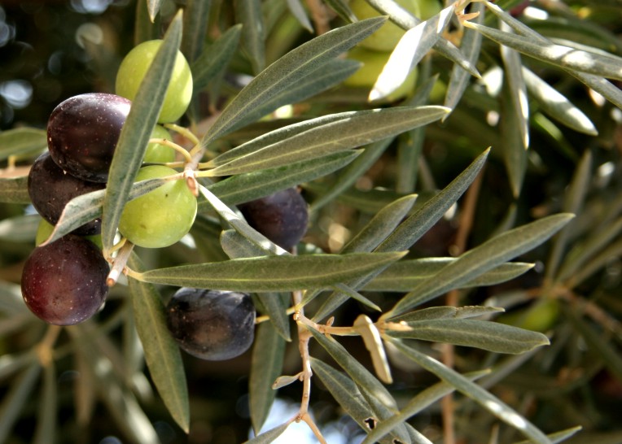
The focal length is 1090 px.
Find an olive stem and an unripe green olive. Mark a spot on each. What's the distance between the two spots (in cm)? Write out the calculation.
Olive stem: at (173, 146), depth ≈ 23.2 cm
Unripe green olive: at (139, 71), depth ≈ 24.2 cm
Offset in the image plane ≈ 2.0 cm
Depth offset = 24.2 - 23.2 = 1.0 cm
Straight-line distance = √(offset in the image plane² + depth offset²) = √(2.0² + 1.0²) = 2.2 cm
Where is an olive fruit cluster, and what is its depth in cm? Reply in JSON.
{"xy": [50, 190], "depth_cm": 23.0}
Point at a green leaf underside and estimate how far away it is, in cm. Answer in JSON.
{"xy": [270, 272], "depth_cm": 21.8}
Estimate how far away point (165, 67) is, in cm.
19.4
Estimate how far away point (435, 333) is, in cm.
22.2
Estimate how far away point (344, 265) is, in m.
0.212
